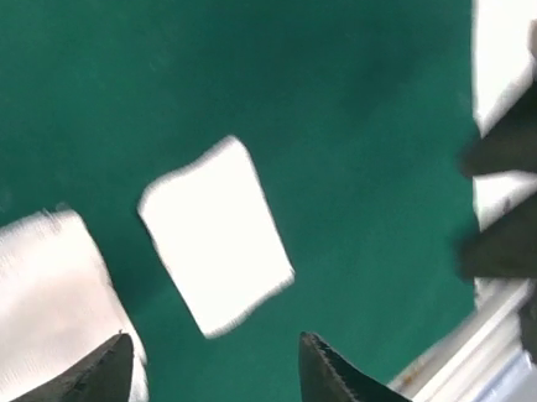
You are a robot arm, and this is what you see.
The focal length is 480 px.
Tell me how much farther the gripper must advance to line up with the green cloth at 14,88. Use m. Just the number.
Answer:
0.049
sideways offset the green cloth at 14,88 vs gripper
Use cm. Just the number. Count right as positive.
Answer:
-5.8
